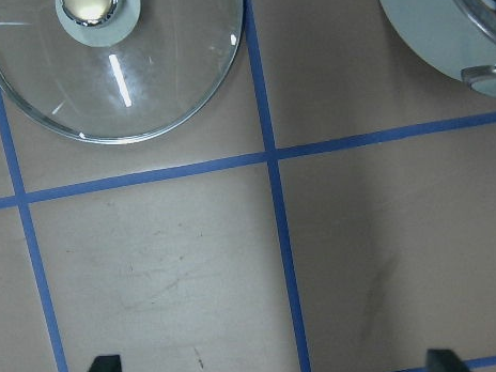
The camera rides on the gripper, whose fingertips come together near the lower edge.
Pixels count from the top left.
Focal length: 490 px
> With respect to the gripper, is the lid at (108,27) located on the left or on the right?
Left.
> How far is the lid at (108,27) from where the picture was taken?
Approximately 0.399 metres.
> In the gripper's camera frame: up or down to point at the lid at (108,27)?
Up.
